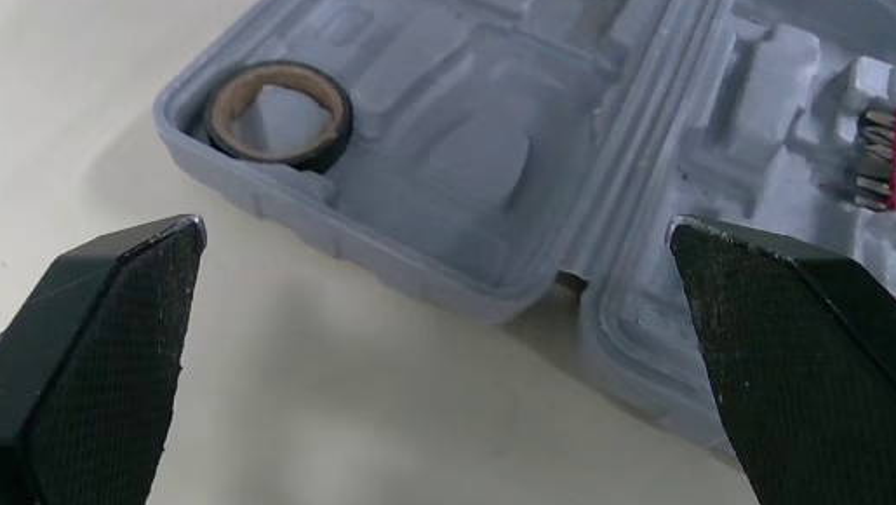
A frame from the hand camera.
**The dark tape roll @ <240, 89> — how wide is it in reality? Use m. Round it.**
roughly 0.04m

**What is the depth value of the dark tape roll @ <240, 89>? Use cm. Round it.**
Roughly 21cm.

